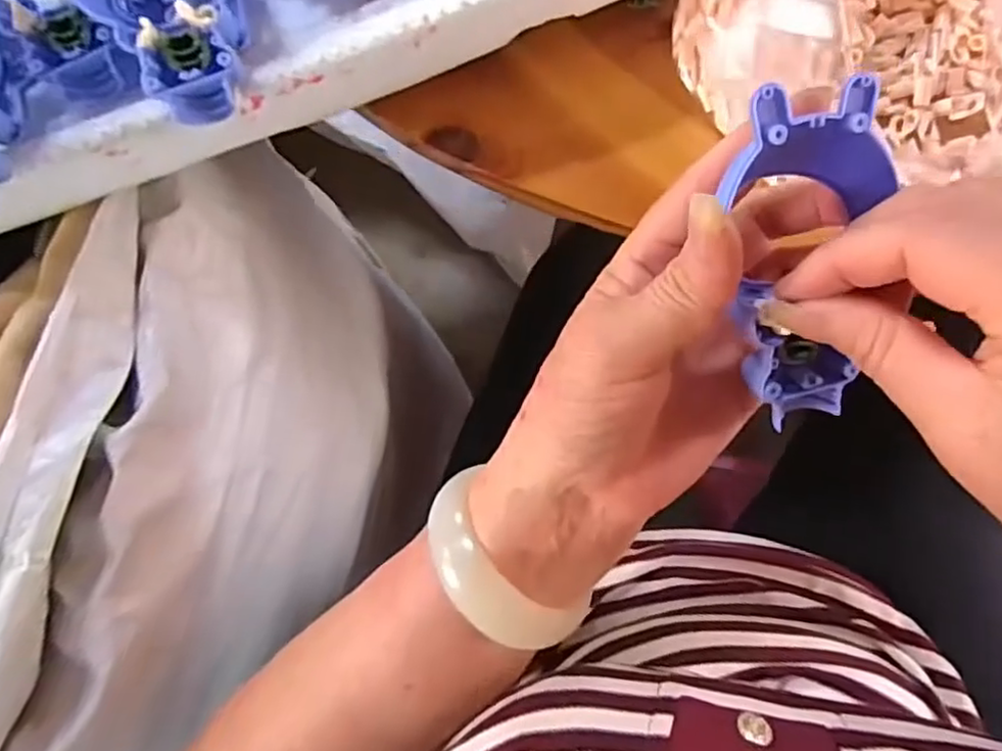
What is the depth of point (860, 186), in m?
0.192
